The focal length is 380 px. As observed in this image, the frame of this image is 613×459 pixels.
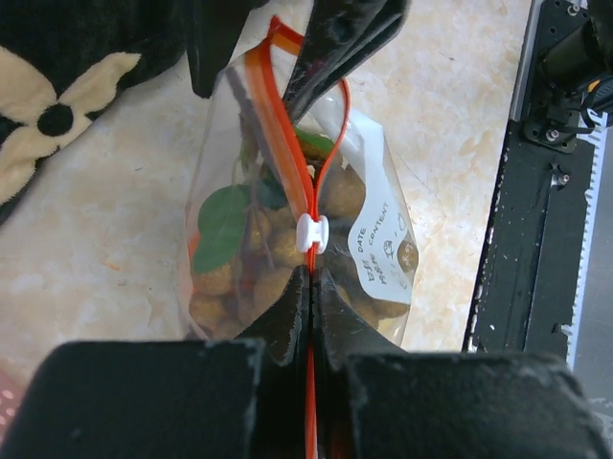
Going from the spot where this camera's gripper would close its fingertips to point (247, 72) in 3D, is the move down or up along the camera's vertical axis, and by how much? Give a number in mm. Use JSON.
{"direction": "up", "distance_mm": 85}

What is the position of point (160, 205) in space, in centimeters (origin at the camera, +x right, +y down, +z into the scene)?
(-14.1, -2.3, 34.7)

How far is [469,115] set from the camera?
42.7 centimetres

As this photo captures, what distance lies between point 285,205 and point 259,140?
3.1cm

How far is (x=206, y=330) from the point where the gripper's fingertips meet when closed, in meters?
0.07

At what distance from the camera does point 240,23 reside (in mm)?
172

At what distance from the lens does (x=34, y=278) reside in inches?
12.53

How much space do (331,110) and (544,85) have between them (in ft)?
1.26

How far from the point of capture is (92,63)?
0.932ft

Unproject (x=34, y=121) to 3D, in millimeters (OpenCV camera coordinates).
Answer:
(-212, -83, 283)

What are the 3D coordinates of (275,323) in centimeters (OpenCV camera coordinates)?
(-0.9, 2.3, 9.1)

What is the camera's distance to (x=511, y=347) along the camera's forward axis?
39.5 centimetres

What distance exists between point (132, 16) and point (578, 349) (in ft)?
1.77

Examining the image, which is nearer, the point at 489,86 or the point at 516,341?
the point at 516,341

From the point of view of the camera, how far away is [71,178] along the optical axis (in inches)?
13.17

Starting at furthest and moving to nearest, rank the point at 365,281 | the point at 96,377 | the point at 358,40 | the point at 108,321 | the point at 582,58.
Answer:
the point at 582,58, the point at 108,321, the point at 365,281, the point at 358,40, the point at 96,377

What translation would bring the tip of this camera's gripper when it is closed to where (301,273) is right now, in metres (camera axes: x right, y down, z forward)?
(-0.005, -0.003, -0.013)

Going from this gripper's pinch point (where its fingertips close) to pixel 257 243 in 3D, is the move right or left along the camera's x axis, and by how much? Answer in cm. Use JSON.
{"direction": "left", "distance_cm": 2.5}

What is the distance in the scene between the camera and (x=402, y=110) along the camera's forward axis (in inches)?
16.16

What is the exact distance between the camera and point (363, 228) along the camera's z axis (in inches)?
7.23

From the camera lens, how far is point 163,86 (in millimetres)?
362

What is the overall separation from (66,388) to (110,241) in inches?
13.47

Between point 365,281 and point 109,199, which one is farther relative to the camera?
point 109,199

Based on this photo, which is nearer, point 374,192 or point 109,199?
point 374,192

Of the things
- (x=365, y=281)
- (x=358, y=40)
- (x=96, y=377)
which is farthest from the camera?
(x=365, y=281)

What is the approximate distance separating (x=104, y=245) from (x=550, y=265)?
0.46 metres

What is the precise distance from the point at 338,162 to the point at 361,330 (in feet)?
0.34
